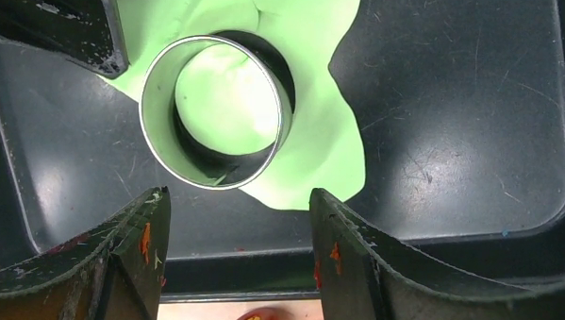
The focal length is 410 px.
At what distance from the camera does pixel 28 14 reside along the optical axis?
15.0 cm

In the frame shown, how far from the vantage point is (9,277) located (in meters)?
0.07

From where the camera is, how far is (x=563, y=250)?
0.18m

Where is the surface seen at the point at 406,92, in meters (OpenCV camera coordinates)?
(0.058, -0.032, 0.196)

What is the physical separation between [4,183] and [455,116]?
0.27 meters

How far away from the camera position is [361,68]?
19.7cm

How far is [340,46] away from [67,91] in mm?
164

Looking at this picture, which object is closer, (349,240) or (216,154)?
(349,240)

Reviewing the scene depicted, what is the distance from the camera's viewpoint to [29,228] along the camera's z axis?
26.4 centimetres

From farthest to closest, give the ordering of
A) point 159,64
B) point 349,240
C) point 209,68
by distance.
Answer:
point 209,68 → point 159,64 → point 349,240

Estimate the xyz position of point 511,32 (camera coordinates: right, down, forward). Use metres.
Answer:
(0.099, -0.055, 0.182)

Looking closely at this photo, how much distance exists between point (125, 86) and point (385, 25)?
0.466 ft

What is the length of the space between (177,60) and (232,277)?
0.12 metres

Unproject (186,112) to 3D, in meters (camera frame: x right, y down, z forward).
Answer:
(-0.052, -0.026, 0.217)

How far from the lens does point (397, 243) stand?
9.9 cm

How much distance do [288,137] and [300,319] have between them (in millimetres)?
104

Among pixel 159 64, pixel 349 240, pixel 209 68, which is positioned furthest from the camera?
pixel 209 68

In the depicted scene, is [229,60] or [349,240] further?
[229,60]

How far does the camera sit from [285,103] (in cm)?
19.8

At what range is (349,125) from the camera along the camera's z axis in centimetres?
20.4

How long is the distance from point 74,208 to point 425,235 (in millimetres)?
208

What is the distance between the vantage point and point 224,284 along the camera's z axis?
8.57 inches

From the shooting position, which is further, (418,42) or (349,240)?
(418,42)
